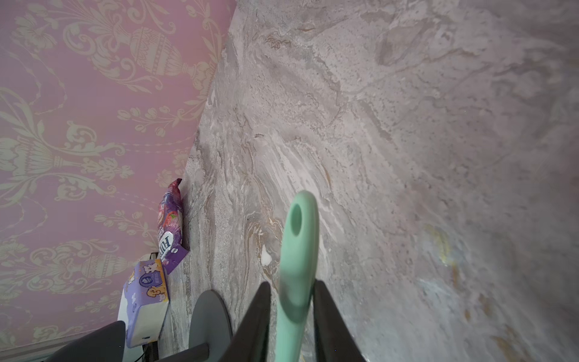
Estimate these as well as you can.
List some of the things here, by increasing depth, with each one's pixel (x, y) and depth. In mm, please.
1. dark gray round object: [210, 324]; 281 mm
2. purple snack bag: [172, 251]; 415 mm
3. purple and yellow box: [145, 293]; 430 mm

